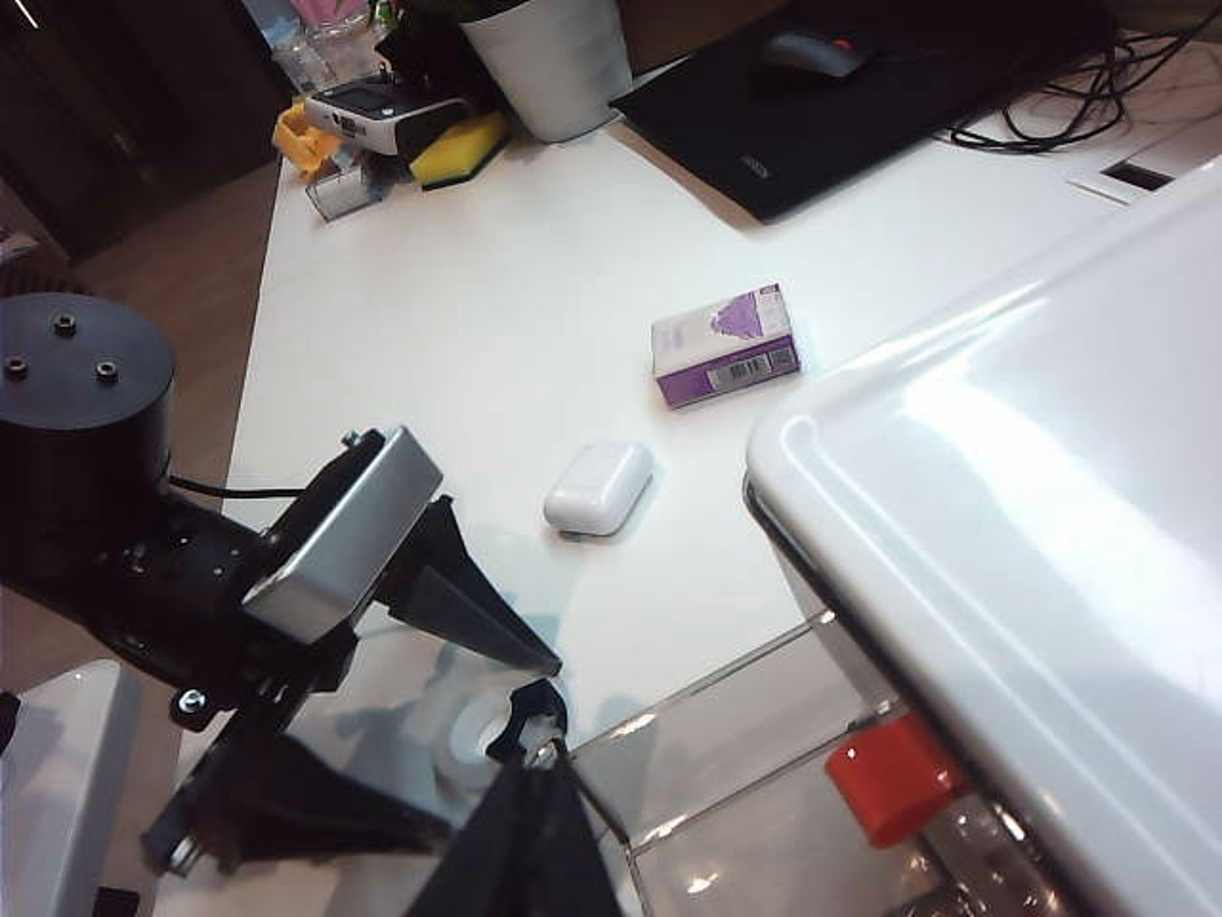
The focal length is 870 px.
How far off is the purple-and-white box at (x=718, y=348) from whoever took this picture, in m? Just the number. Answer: 0.451
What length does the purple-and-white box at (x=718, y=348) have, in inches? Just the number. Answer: 2.9
